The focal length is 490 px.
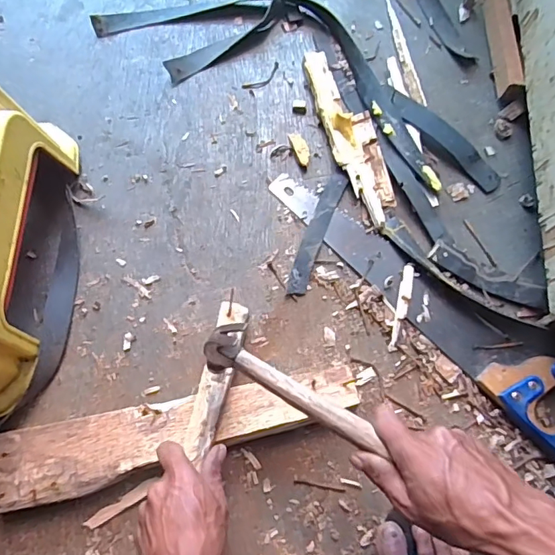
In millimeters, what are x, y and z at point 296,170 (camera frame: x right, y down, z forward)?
(26, -149, 662)

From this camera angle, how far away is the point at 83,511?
1.779 ft

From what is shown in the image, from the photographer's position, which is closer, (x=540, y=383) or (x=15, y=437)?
(x=15, y=437)

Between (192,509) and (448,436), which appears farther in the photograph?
(192,509)

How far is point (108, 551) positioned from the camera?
1.761 feet

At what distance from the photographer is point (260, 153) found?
66.5cm

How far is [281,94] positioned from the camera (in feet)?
2.261

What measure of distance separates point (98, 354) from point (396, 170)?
0.449 meters

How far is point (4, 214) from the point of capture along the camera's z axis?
46.8 cm

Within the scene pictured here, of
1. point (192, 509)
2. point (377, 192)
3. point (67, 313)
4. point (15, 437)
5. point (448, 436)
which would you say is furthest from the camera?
point (377, 192)

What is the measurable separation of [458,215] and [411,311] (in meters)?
0.156

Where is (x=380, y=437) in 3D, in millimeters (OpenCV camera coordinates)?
(88, 136, 428)

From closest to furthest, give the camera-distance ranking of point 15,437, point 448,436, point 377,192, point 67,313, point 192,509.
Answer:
point 448,436, point 192,509, point 15,437, point 67,313, point 377,192

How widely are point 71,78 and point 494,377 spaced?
693 mm

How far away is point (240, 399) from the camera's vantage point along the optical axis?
1.822 feet

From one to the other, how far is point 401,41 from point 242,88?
0.253 m

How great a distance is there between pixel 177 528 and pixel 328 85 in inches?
22.29

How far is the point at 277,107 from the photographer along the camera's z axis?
0.683 m

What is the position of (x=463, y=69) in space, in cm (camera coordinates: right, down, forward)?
(27.5, -30.9, 70.7)

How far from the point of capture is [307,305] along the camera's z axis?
0.619m

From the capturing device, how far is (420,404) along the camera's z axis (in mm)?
599

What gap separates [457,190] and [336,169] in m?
0.171

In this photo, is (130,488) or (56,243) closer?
(130,488)
